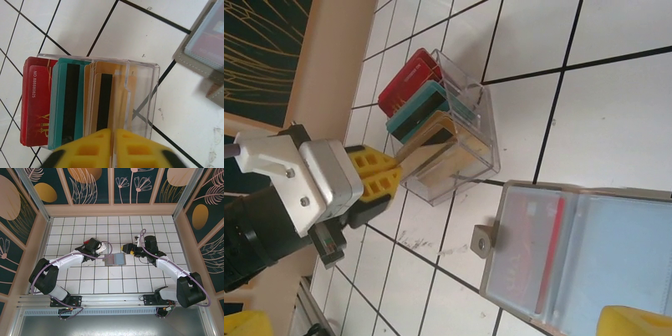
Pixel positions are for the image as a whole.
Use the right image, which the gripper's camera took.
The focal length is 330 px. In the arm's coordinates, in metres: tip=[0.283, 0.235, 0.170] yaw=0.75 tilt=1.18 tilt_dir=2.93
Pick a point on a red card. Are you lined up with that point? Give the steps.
Red card: at (550, 251)
Spot straight below the gripper: (668, 329)
Gap right in the picture ≈ -0.058 m
Gap up in the picture ≈ 0.055 m
Picture right, in the arm's axes = (cos(yaw), sin(yaw)) = (cos(0.75), sin(0.75)) = (0.732, 0.682)
Picture up, in the arm's axes = (-sin(yaw), cos(yaw)) = (-0.682, 0.732)
Move = gap right × picture right + gap up × picture up = -0.058 × (0.732, 0.682) + 0.055 × (-0.682, 0.732) = (-0.080, 0.001) m
Target = tip + move = (0.283, 0.235) + (-0.080, 0.001) = (0.203, 0.236) m
Length of the move = √((-0.080)² + 0.001²) = 0.080 m
Lined up (within 0.02 m)? 0.080 ≥ 0.02, so no
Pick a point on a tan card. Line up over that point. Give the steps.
Tan card: at (425, 140)
Spot straight below the gripper: (668, 329)
Gap right in the picture ≈ -0.140 m
Gap up in the picture ≈ 0.174 m
Picture right, in the arm's axes = (cos(yaw), sin(yaw)) = (cos(0.75), sin(0.75)) = (0.732, 0.682)
Picture up, in the arm's axes = (-sin(yaw), cos(yaw)) = (-0.682, 0.732)
Move = gap right × picture right + gap up × picture up = -0.140 × (0.732, 0.682) + 0.174 × (-0.682, 0.732) = (-0.221, 0.032) m
Target = tip + move = (0.283, 0.235) + (-0.221, 0.032) = (0.062, 0.267) m
Length of the move = √((-0.221)² + 0.032²) = 0.223 m
Lined up to begin with (within 0.02 m)? 0.223 ≥ 0.02, so no
